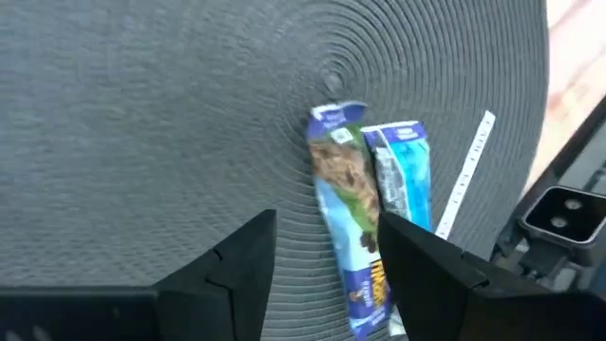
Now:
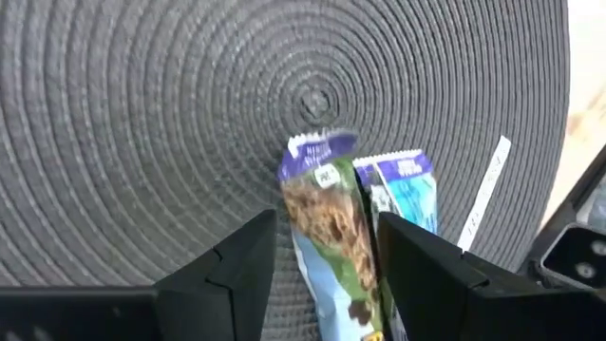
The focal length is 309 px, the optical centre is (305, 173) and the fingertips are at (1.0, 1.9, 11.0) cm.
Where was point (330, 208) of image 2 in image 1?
[345, 160]
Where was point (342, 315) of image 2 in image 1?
[354, 243]
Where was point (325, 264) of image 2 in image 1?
[341, 202]
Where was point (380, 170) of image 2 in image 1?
[383, 135]
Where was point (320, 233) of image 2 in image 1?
[338, 178]
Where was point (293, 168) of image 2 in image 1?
[316, 130]
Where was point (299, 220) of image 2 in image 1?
[321, 169]
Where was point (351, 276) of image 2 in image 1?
[362, 213]
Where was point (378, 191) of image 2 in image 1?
[382, 151]
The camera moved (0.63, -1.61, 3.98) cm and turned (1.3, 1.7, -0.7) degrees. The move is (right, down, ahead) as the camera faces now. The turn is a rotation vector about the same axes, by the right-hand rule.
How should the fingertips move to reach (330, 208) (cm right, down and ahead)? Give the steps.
In image 1: (345, 160)
Lens distortion: small
With the camera's turn undone = (345, 160) rotated by (-1.3, -1.7, 0.7) degrees = (336, 167)
Parallax in y = 167 − 208 = -41 px
Pixels from centre = 167 − 173 = -6 px
Depth = (focal length × move down − pixels from centre × move ahead) ÷ parallax = (309 × (-1.61) − (-6) × 3.98) ÷ (-41) = (-497.49 − (-23.88)) ÷ (-41) = -473.61 ÷ (-41) = 11.6 cm
Right of the camera = (x − centre x) × depth ÷ focal length = (330 − 305) × 11.6 ÷ 309 = 0.9 cm
Down from the camera = (y − centre y) × depth ÷ focal length = (208 − 173) × 11.6 ÷ 309 = 1.3 cm
From the fingertips = (right, down, depth) − fingertips = (0.9, 1.3, 11.6) − (1.0, 1.9, 11.0) = (-0.1, -0.6, 0.6) cm
Is that point where the fingertips would close? maybe
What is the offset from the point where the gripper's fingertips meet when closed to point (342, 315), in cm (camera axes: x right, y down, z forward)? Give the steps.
In image 1: (354, 243)
Lens distortion: small
With the camera's turn undone = (354, 243) rotated by (-1.3, -1.7, 0.7) degrees = (344, 251)
Parallax in y = 251 − 315 = -64 px
Pixels from centre = 251 − 173 = 78 px
Depth = (focal length × move down − pixels from centre × move ahead) ÷ parallax = (309 × (-1.61) − 78 × 3.98) ÷ (-64) = (-497.49 − 310.44) ÷ (-64) = -807.93 ÷ (-64) = 12.6 cm
Right of the camera = (x − centre x) × depth ÷ focal length = (342 − 305) × 12.6 ÷ 309 = 1.5 cm
Down from the camera = (y − centre y) × depth ÷ focal length = (315 − 173) × 12.6 ÷ 309 = 5.8 cm
From the fingertips = (right, down, depth) − fingertips = (1.5, 5.8, 12.6) − (1.0, 1.9, 11.0) = (0.5, 3.9, 1.6) cm
Is that point where the fingertips would close? no
